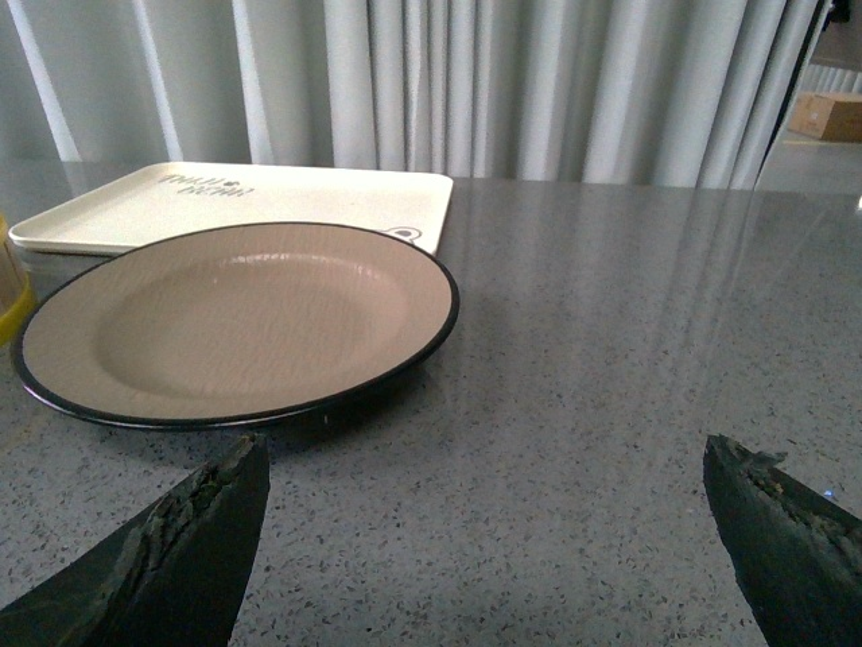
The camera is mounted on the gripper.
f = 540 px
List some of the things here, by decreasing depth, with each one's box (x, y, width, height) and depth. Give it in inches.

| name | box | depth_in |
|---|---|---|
| white curtain | [0, 0, 828, 187] | 26.2 |
| cream tray | [9, 162, 444, 93] | 23.3 |
| yellow cup | [0, 214, 36, 131] | 13.9 |
| brown plate | [13, 222, 446, 207] | 12.9 |

